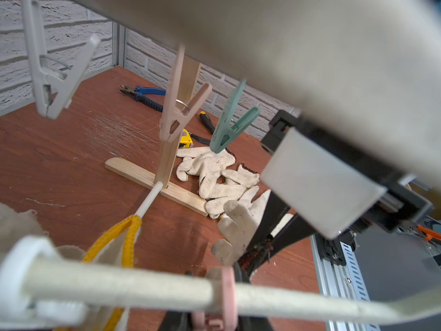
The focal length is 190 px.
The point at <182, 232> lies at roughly 338 millimetres from the camera.
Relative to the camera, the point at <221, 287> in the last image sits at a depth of 63 millimetres.
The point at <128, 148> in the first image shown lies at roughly 412 millimetres from the camera.
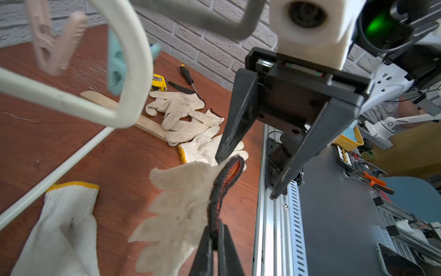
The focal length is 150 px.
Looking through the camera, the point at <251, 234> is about 344 millimetres away.
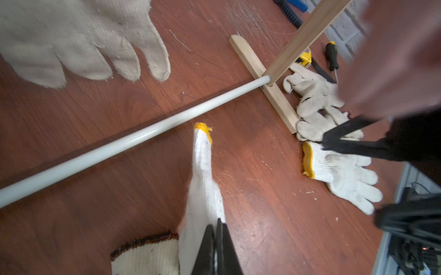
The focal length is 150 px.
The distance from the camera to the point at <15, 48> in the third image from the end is 356 millimetres.
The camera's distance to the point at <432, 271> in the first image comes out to 583 millimetres.
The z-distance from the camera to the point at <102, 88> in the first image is 514 millimetres.
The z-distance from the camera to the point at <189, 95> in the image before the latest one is 518 millimetres.
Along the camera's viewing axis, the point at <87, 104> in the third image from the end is 449 millimetres out.
